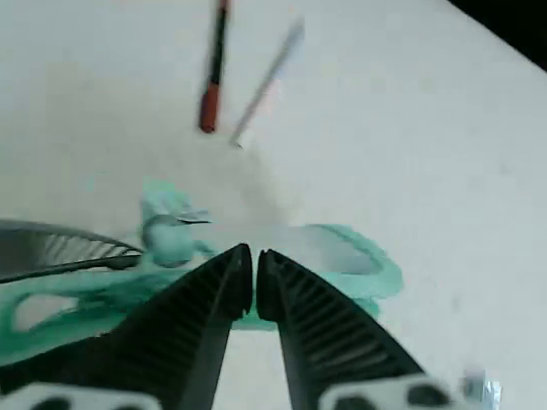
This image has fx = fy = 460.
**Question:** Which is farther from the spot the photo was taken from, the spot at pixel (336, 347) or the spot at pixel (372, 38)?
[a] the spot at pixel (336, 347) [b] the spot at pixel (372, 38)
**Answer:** b

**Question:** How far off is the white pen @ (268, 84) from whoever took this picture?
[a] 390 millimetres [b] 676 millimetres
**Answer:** a

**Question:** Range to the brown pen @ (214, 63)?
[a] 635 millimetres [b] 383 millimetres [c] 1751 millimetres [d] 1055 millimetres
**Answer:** b

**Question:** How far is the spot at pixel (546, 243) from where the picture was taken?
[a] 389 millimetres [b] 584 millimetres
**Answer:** a

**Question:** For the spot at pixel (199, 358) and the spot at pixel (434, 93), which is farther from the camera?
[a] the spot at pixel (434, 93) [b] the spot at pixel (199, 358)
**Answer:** a

